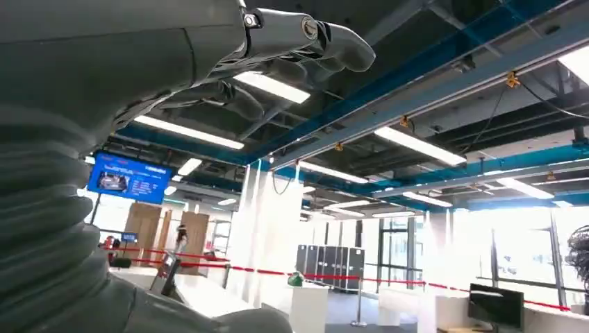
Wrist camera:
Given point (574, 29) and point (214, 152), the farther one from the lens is point (214, 152).
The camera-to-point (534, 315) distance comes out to 2.10 meters.
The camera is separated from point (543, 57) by 1.80 meters.
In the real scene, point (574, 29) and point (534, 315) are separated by 1.91 meters, point to point.
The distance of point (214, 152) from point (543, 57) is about 4.03 meters.
